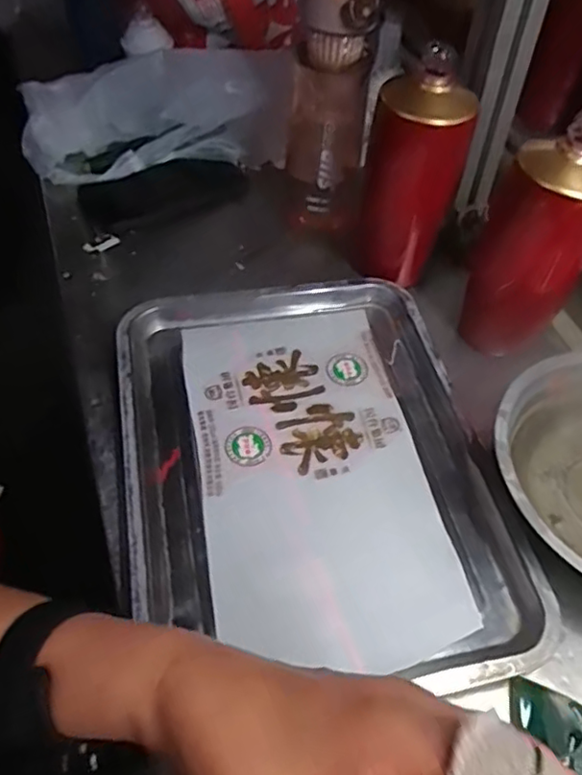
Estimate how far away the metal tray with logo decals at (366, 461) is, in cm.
44.9
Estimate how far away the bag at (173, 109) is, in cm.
64.1
